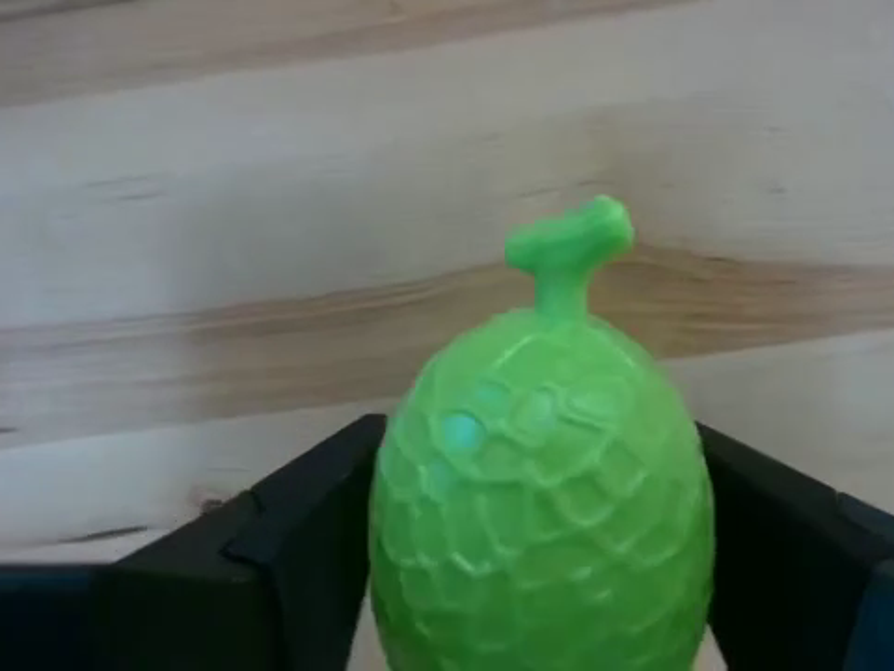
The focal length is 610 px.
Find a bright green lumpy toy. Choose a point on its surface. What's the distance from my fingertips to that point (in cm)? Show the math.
Where the fingertips would meet: at (535, 447), depth ≈ 11.0 cm
Bright green lumpy toy: at (542, 532), depth ≈ 6.7 cm
Ahead = object depth − fingertip depth = 6.7 − 11.0 = -4.3 cm
Right of the fingertips ≈ -0.3 cm
Down from the fingertips ≈ 0.2 cm
Straight-line distance = √(ahead² + right² + down²) = √((-4.3)² + (-0.3)² + 0.2²) = 4.3 cm
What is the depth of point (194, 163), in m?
0.104
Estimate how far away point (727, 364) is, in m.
0.111
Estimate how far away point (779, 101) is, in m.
0.101
